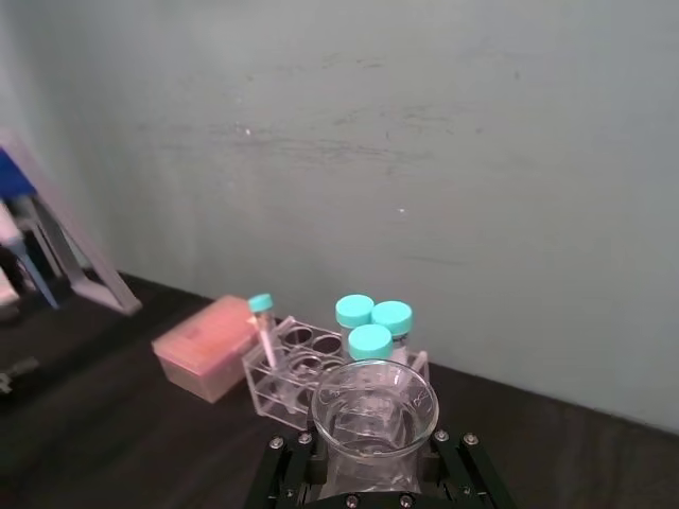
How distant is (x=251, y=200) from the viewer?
3.020 ft

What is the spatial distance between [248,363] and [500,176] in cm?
44.9

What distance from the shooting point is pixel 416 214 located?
2.359 ft

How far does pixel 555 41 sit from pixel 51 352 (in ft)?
2.526

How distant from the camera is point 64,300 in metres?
0.684

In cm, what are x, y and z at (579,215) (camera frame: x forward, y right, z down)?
(58.3, 33.8, -5.6)

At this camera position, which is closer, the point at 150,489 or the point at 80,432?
the point at 150,489

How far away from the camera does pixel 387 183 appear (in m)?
0.723

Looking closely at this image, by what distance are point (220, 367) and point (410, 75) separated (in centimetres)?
48.4

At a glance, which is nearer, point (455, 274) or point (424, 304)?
point (455, 274)

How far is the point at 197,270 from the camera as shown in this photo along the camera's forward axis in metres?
1.168

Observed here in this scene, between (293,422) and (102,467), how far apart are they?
18.4 cm

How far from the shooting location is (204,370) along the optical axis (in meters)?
0.432

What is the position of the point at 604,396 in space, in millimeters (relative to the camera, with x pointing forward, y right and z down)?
(687, 440, 234)

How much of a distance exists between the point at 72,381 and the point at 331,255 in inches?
19.67

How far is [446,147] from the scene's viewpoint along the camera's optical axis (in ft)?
2.099

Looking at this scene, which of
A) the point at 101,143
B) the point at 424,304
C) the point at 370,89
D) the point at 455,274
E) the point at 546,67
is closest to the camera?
the point at 546,67

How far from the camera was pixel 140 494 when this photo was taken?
36.4 cm

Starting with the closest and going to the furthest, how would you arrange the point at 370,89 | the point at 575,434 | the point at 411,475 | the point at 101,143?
the point at 411,475, the point at 575,434, the point at 370,89, the point at 101,143

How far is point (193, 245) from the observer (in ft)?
3.682

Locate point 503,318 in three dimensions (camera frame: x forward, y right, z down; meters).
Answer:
(0.720, 0.284, 0.110)

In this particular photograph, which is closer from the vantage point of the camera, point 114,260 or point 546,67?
point 546,67

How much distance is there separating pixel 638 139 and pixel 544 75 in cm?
13.8
